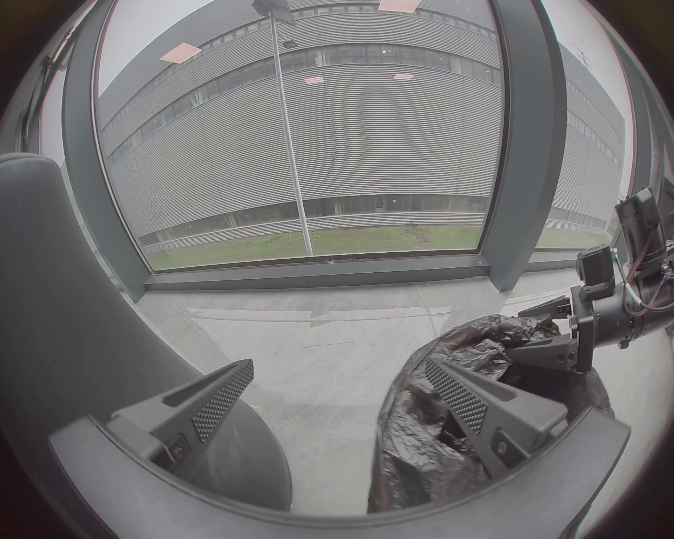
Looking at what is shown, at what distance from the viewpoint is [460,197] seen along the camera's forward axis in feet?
1.466

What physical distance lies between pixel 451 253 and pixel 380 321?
1.116 feet

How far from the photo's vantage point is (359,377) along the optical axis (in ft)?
1.055

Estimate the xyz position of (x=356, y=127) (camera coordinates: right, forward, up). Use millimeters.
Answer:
(44, 368, 347)

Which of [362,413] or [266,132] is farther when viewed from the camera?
[266,132]

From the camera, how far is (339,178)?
44.8 centimetres

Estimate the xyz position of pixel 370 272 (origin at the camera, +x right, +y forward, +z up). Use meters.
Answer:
(0.092, 0.501, -0.004)

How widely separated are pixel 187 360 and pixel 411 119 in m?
0.825

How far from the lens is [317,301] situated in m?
0.488

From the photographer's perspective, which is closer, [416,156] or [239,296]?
[416,156]

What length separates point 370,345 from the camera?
0.375 metres

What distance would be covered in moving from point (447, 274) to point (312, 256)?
0.417m

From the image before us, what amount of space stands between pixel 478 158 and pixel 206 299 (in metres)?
0.938

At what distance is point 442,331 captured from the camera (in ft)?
1.292

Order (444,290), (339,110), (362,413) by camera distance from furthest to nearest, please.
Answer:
(444,290) → (339,110) → (362,413)

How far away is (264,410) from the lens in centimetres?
27.7

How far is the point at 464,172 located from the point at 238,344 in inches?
29.50

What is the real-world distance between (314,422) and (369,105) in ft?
2.190

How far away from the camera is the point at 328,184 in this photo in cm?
45.7

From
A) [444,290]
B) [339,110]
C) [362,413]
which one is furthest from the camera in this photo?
[444,290]

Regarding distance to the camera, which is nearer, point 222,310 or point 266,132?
point 266,132

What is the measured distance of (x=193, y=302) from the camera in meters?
0.520

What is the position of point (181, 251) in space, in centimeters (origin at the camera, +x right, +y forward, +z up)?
(-60.9, 57.4, 7.7)
